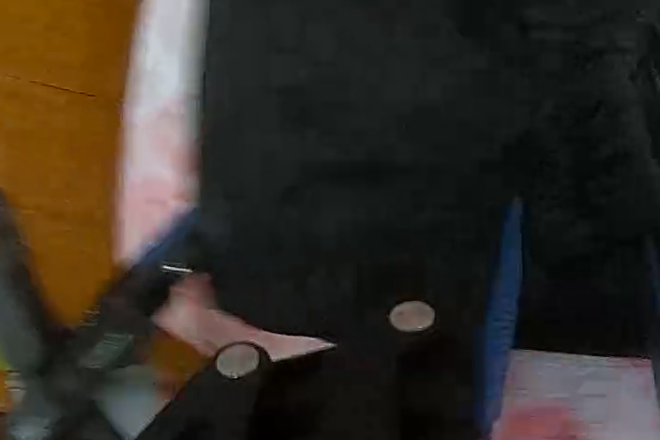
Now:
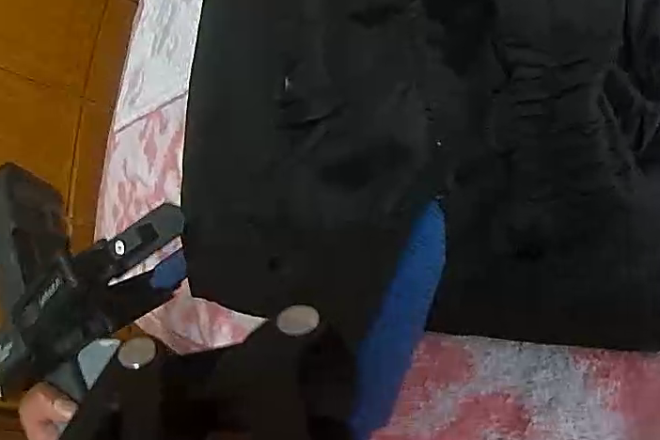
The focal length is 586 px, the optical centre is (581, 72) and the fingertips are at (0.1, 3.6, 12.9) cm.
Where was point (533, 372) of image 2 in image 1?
[579, 384]
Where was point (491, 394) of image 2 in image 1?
[536, 408]
